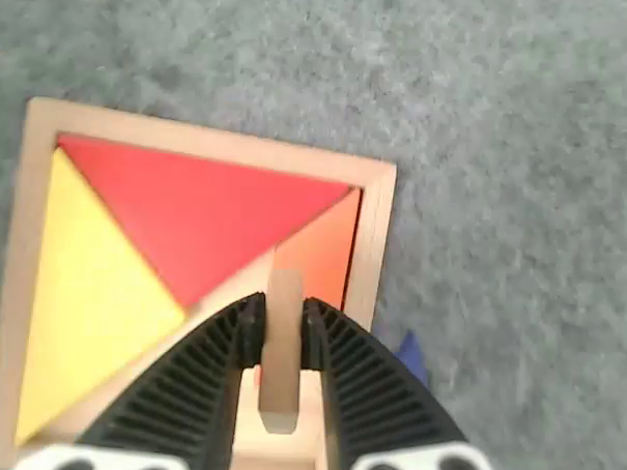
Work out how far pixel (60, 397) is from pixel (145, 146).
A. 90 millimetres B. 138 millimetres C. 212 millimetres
A
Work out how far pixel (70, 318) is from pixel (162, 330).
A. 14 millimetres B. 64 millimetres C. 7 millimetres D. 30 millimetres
D
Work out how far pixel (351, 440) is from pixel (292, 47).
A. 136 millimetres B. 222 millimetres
A
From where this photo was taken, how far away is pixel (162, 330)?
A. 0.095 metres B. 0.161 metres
B
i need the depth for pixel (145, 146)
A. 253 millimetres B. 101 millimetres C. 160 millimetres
C
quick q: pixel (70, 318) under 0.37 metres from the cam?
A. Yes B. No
A
